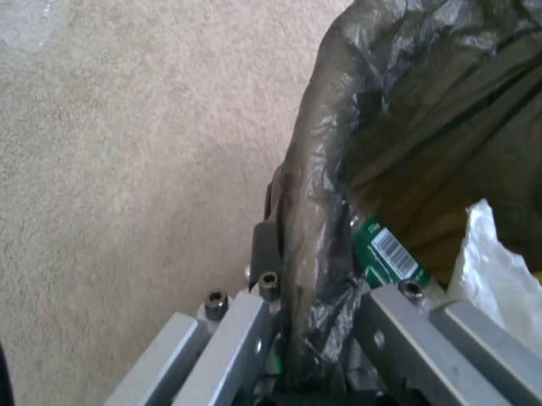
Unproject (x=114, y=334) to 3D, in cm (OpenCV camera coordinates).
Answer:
(-15.9, 10.0, 28.1)

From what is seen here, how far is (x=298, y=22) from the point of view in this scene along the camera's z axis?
41.3 centimetres

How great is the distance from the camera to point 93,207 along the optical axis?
11.71 inches

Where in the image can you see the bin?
(429,124)

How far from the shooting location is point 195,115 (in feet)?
1.135

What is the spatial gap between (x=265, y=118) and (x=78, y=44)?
0.768 ft

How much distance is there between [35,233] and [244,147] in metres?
0.234

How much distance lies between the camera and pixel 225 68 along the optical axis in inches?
14.49

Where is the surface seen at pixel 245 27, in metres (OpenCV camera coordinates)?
(-0.034, -0.189, 0.388)

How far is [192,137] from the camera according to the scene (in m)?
0.339

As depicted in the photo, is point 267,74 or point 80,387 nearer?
point 80,387

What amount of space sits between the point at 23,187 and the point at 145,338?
174 mm

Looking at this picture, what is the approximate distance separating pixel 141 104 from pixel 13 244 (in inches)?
6.65

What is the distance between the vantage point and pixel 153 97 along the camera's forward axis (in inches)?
13.27

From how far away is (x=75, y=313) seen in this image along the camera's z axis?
0.903 feet

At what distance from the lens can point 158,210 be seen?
1.030 ft

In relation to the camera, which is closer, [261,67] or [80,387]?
[80,387]
